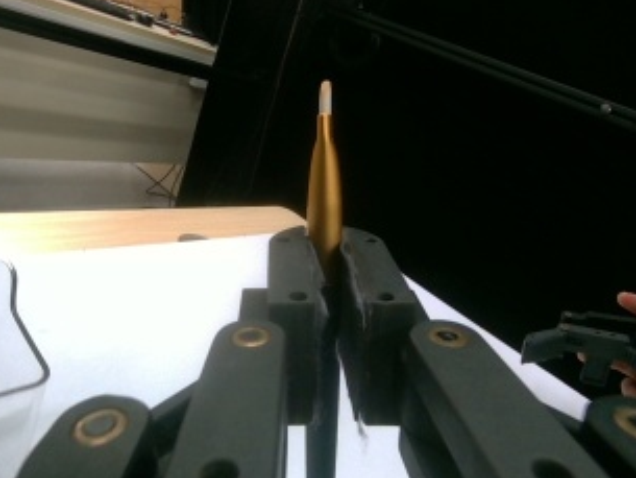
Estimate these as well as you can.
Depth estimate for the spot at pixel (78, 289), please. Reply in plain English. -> Maybe 0.33 metres.
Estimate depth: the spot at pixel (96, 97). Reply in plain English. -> Estimated at 1.51 metres.
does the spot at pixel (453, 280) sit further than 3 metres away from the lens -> no
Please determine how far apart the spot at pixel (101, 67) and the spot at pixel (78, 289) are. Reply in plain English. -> Looks like 1.40 metres.
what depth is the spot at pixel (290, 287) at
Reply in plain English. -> Close to 0.08 metres.
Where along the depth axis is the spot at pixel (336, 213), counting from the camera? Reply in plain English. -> Depth: 0.11 metres.
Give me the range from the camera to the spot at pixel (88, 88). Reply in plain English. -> Maybe 1.47 metres.
